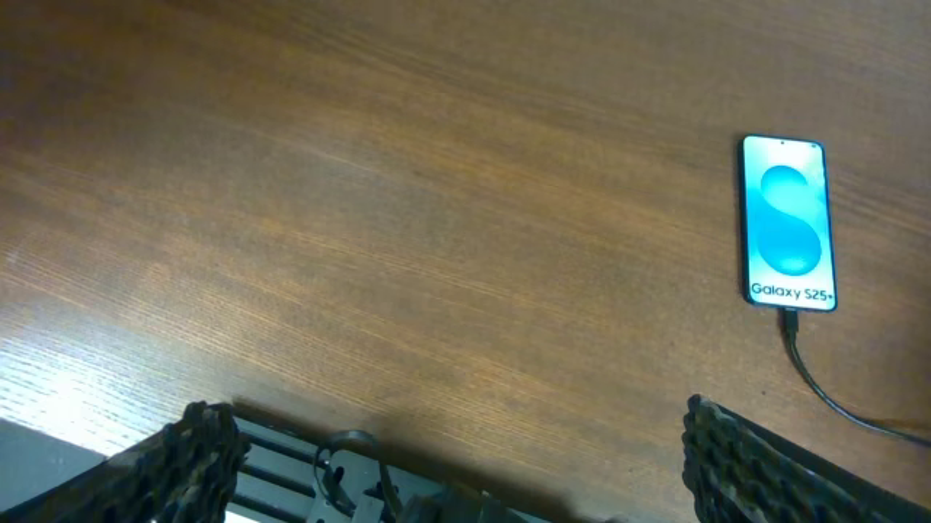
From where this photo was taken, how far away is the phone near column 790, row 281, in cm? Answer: 39.7 cm
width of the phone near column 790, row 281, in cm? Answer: 7.7 cm
